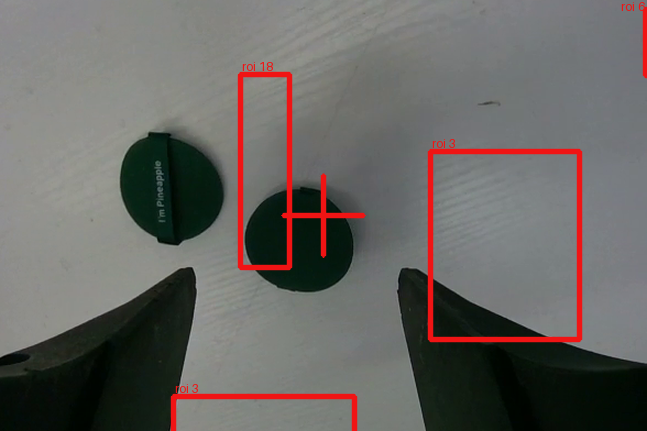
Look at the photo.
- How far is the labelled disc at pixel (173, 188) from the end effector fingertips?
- About 87 millimeters.
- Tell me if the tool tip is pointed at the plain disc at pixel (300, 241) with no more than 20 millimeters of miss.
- No.
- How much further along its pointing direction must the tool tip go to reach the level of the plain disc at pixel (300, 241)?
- About 45 millimeters.
